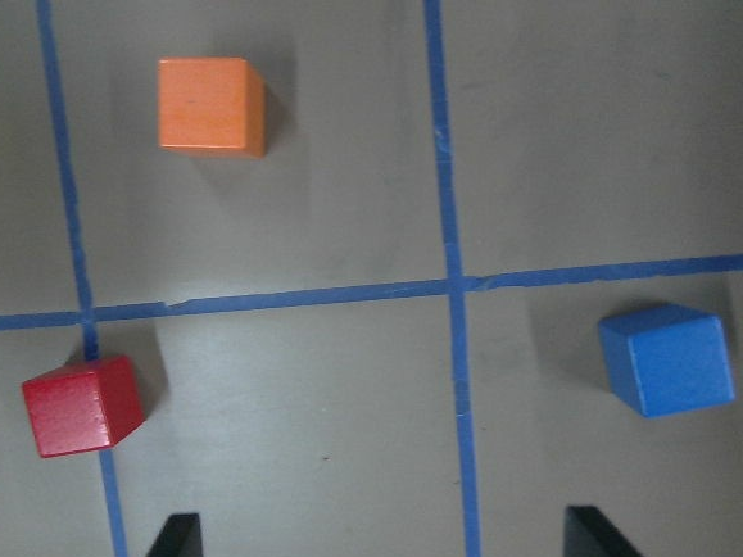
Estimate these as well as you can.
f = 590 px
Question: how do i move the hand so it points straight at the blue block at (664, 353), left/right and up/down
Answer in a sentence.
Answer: Shift it 6.6 in to the right and 0.7 in up.

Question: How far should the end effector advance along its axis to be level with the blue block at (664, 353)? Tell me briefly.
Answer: Close to 6.5 in.

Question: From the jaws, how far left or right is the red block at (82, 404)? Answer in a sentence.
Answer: I'd say 6.5 in to the left.

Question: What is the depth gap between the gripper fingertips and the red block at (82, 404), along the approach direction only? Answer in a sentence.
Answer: The red block at (82, 404) is 7.8 in ahead.

